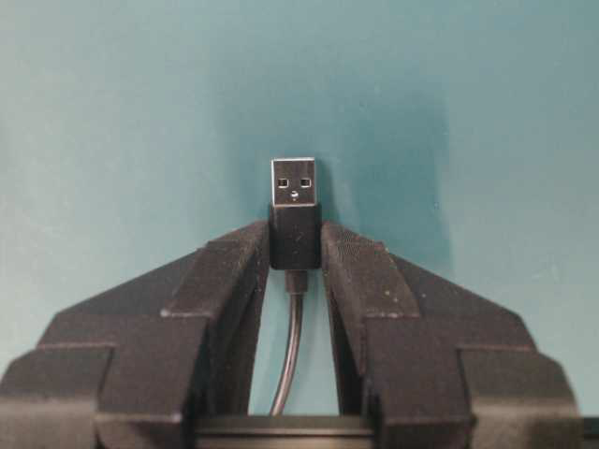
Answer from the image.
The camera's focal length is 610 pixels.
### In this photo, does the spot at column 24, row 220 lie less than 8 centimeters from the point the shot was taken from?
No.

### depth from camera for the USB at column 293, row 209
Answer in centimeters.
16.4

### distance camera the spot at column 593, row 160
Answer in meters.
0.153

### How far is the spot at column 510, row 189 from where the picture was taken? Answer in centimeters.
15.7

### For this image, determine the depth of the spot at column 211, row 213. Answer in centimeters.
16.5

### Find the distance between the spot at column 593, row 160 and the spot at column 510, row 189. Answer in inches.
0.8

